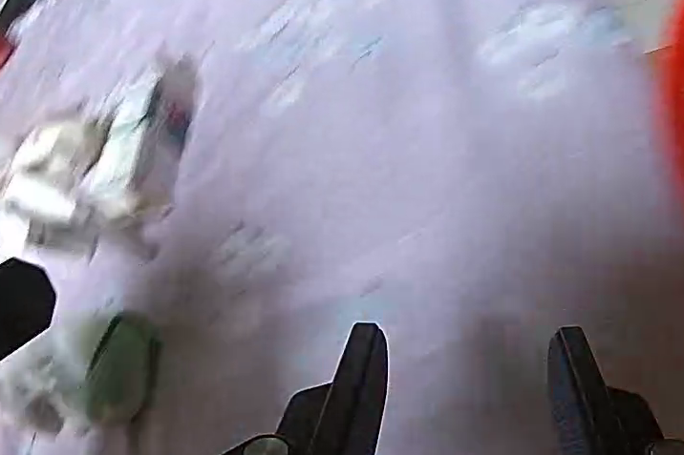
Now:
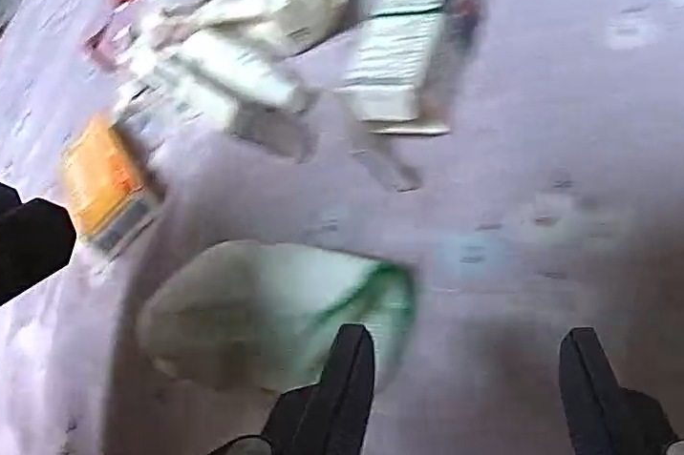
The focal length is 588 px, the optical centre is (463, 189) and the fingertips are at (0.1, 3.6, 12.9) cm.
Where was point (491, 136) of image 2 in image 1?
[196, 206]
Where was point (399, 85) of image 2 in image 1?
[122, 182]
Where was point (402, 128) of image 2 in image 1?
[138, 216]
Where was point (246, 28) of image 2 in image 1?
[48, 165]
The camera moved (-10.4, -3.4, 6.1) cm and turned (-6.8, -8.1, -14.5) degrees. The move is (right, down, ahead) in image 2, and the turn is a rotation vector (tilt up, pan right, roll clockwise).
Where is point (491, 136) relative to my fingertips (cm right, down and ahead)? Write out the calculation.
Match in image 1: (196, 206)
Lens distortion: too large to triangulate
Depth by eye ≈ 24.0 cm
Right of the camera = (x − centre x) × depth / focal length = (491 − 463) × 24.0 / 588 = 1.1 cm
Down from the camera = (y − centre y) × depth / focal length = (136 − 189) × 24.0 / 588 = -2.2 cm
From the fingertips = (right, down, depth) − fingertips = (1.1, -2.2, 24.0) − (0.1, 3.6, 12.9) = (1.0, -5.8, 11.1) cm
If I closed now, would that point be between the fingertips? no
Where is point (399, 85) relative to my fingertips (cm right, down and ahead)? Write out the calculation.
Match in image 1: (122, 182)
Lens distortion: too large to triangulate
Depth by eye ≈ 22.5 cm
Right of the camera = (x − centre x) × depth / focal length = (399 − 463) × 22.5 / 588 = -2.4 cm
Down from the camera = (y − centre y) × depth / focal length = (85 − 189) × 22.5 / 588 = -4.0 cm
From the fingertips = (right, down, depth) − fingertips = (-2.4, -4.0, 22.5) − (0.1, 3.6, 12.9) = (-2.5, -7.6, 9.6) cm
If I closed now, would that point be between the fingertips? no
